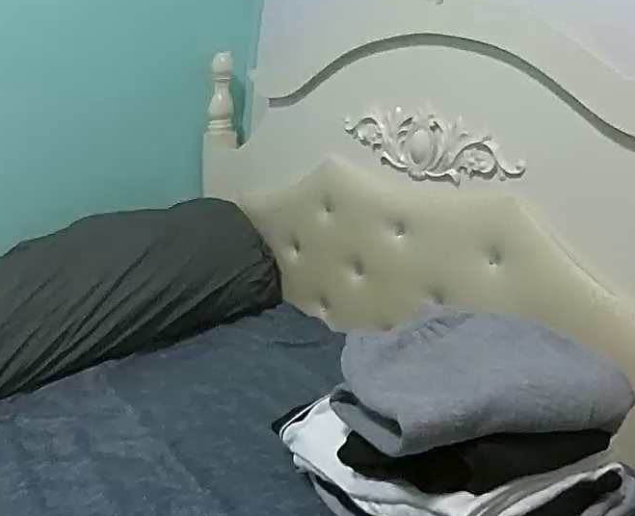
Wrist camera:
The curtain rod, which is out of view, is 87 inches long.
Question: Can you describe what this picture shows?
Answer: It shows a bed with an ornate cream headboard, a dark pillow or cushion on the left, and a stack of folded fabric items on the right, beside a teal wall.

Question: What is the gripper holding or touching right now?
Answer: Nothing; no gripper is visible

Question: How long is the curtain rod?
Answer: The curtain rod is 87 inches long.

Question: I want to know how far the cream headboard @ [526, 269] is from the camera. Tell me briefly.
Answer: About 79.6 cm from the camera.

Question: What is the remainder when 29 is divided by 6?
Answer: Five

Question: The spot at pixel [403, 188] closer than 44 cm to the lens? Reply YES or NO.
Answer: NO

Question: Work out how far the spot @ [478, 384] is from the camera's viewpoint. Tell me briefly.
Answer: 47.2 cm, roughly.

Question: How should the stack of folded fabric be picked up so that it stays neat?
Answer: Support it from underneath and lift it slowly, keeping it level.

